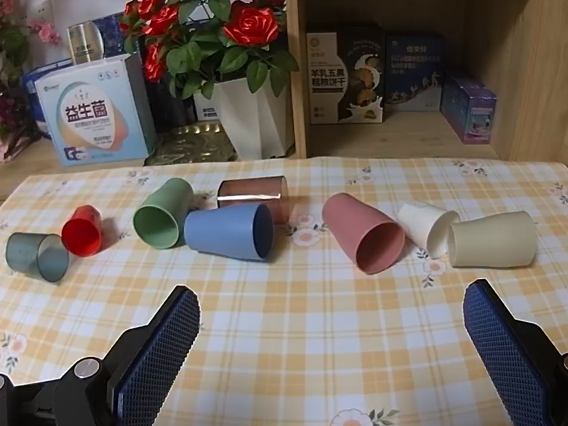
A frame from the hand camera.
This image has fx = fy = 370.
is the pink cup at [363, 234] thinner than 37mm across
no
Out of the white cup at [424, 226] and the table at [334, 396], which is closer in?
the table
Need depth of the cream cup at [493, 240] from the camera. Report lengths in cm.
41.3cm
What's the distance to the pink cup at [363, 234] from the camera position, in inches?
16.2in
